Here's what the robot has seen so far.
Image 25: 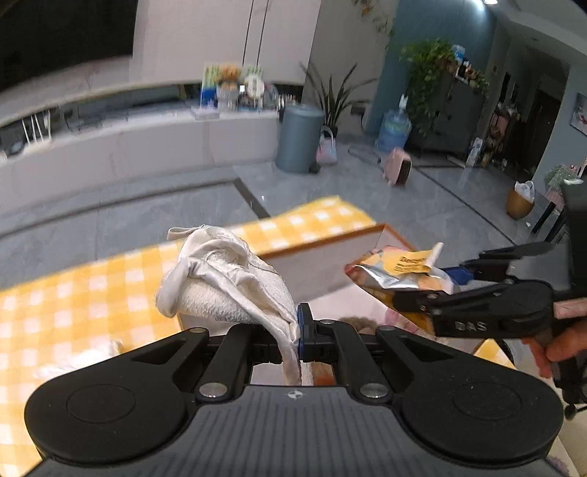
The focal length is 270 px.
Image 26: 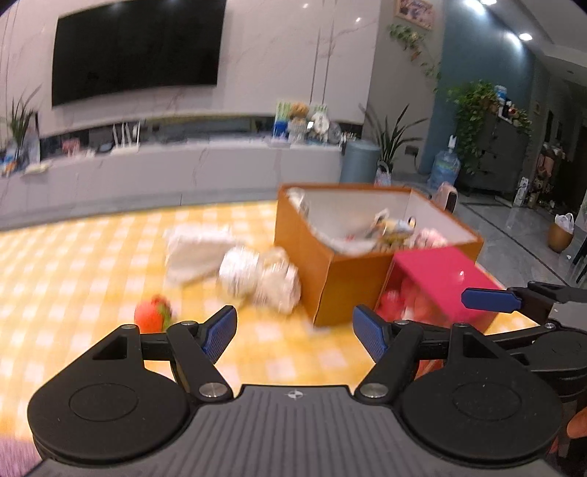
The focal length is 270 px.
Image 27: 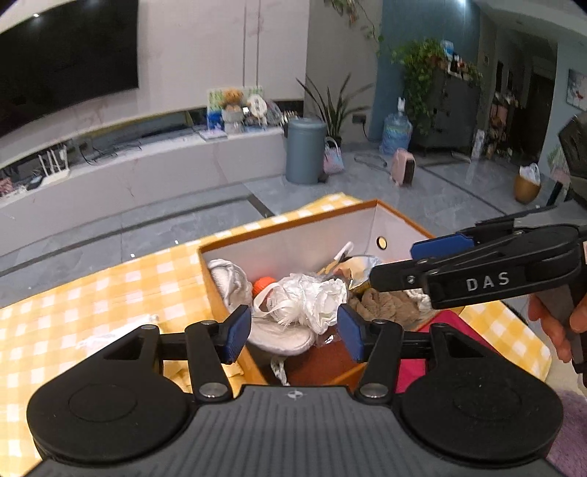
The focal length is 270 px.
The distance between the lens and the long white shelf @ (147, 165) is one hundred thirty centimetres.
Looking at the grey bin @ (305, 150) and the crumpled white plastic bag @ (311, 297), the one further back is the grey bin.
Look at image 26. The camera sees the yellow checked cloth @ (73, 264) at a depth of thirty-seven centimetres.
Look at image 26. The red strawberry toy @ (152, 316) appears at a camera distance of twenty-eight centimetres.
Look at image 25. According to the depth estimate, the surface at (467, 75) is two hundred three centimetres from the camera.
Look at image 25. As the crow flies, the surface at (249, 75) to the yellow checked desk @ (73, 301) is one hundred sixty centimetres.
